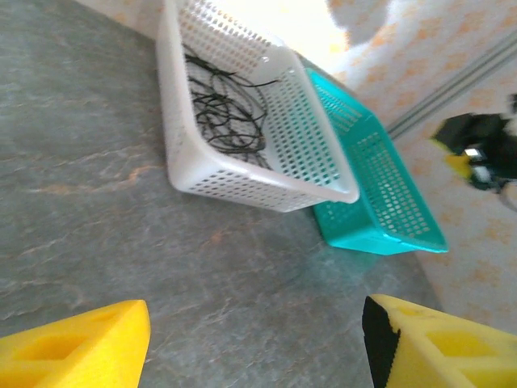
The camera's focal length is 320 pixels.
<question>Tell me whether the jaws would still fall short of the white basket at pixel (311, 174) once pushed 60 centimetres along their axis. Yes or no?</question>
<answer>No</answer>
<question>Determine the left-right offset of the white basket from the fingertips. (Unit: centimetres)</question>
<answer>For the white basket: 8 centimetres to the right.</answer>
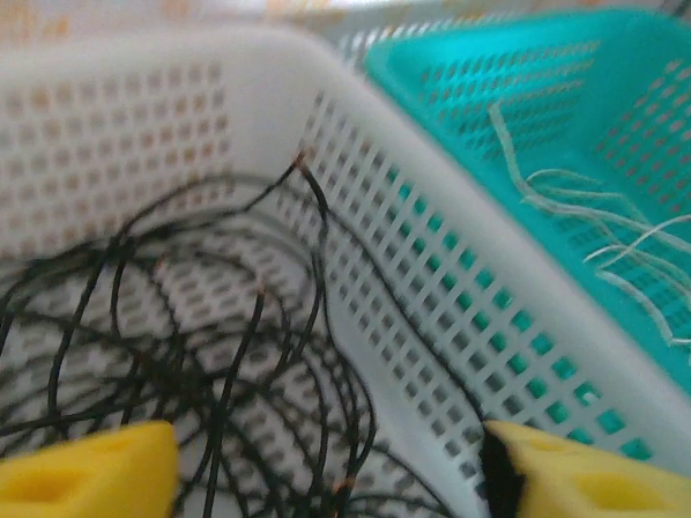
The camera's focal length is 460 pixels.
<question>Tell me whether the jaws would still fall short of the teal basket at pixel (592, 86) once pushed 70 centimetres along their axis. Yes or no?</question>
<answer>No</answer>
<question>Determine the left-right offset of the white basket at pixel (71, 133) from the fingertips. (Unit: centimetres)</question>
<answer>For the white basket at pixel (71, 133): 12 centimetres to the left.</answer>
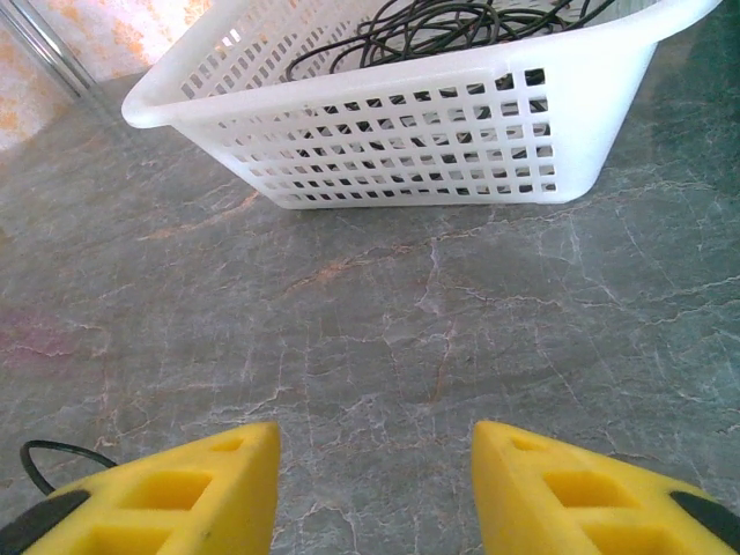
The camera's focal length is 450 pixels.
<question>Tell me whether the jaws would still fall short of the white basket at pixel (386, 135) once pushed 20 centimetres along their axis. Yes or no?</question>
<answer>No</answer>
